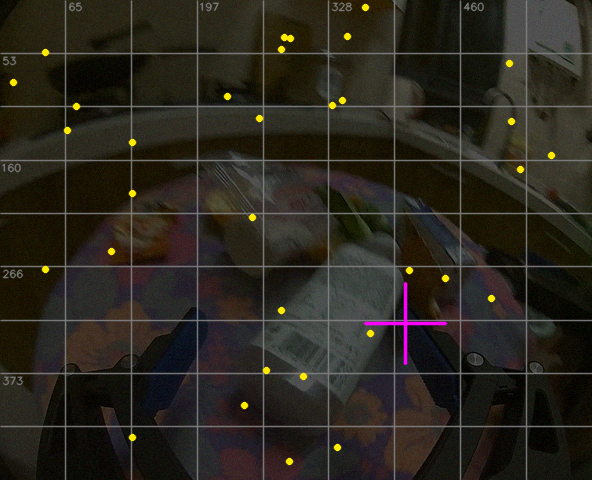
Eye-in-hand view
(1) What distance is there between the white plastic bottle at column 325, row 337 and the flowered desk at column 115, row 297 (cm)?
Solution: 19.7 cm
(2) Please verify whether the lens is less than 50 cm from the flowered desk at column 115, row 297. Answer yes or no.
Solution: yes
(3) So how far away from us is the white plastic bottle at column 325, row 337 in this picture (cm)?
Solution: 11.4 cm
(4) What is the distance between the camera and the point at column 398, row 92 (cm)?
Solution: 92.7 cm
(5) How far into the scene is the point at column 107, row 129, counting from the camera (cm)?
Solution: 26.8 cm
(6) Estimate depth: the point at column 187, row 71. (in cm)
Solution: 73.4 cm
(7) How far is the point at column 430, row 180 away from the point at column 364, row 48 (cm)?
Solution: 91.9 cm
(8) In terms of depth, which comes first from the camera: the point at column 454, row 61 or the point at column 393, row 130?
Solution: the point at column 393, row 130
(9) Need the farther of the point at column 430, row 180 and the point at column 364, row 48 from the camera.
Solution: the point at column 364, row 48
